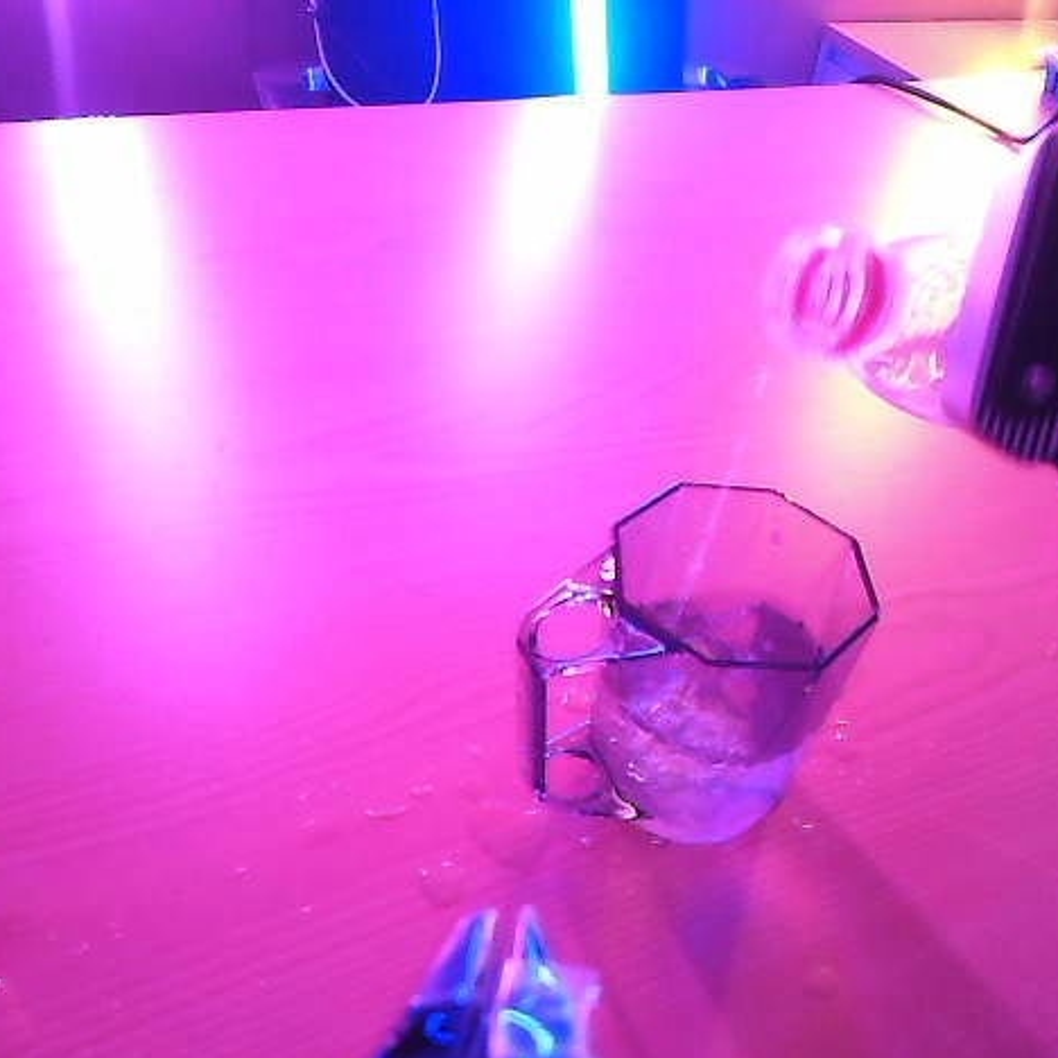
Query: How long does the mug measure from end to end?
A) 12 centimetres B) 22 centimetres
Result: A) 12 centimetres
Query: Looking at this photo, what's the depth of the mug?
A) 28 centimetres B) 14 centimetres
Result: A) 28 centimetres
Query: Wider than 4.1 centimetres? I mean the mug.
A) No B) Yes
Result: B) Yes
